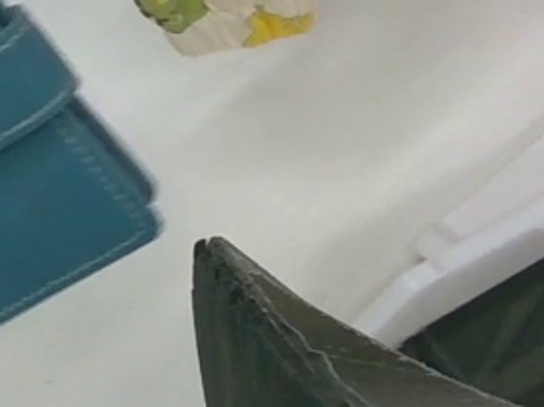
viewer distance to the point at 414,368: 10 cm.
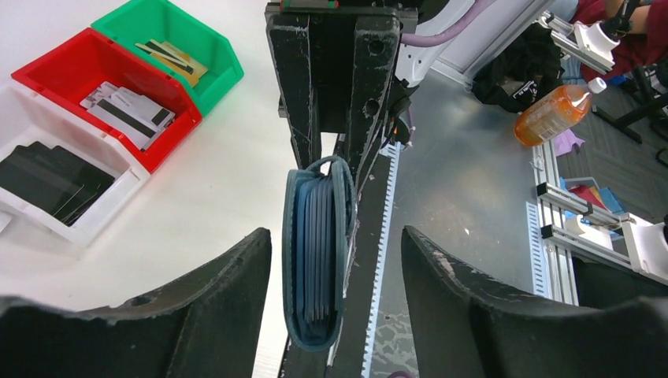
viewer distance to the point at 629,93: 351 cm.
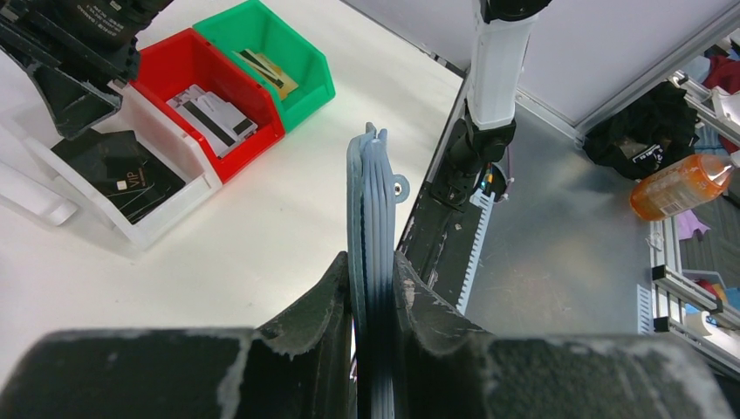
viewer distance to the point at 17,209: 41 cm.
